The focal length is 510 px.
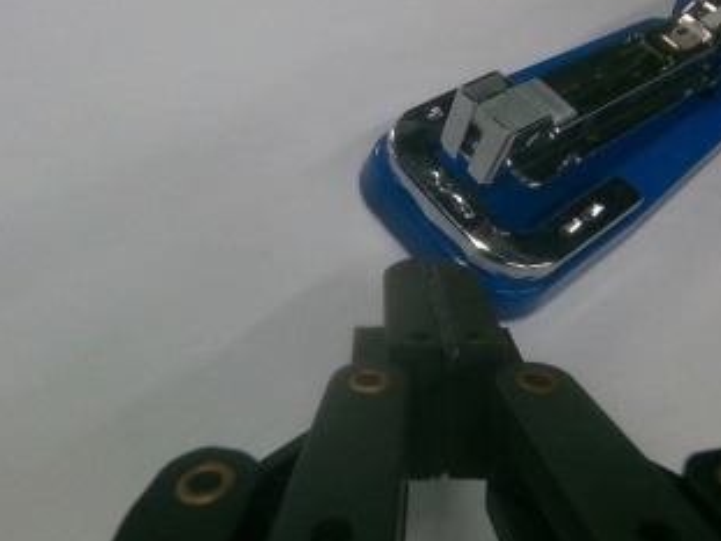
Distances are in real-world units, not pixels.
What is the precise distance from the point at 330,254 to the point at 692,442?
0.299 feet

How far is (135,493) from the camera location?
0.301 ft

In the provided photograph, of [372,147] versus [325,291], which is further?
[372,147]

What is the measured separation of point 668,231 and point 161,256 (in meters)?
0.133

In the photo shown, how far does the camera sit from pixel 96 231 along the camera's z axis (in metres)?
0.116

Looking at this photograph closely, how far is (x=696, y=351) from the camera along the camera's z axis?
0.391ft

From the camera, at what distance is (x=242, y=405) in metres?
0.101

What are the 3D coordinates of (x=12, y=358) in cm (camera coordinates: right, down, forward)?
(-6.8, 1.7, 10.1)

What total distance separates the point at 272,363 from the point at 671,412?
0.293 ft

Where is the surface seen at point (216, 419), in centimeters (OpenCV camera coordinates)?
(-2.8, 2.9, 9.9)

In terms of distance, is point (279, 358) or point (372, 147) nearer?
point (279, 358)

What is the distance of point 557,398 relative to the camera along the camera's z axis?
0.210 ft

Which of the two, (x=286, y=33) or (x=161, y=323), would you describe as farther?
(x=286, y=33)

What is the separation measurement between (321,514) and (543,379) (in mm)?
36

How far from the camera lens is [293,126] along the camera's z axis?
0.139m

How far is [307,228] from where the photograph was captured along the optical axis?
124 mm

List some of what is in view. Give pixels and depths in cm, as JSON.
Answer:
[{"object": "stapler", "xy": [566, 166], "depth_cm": 10.9}]

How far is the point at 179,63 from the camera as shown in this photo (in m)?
0.145
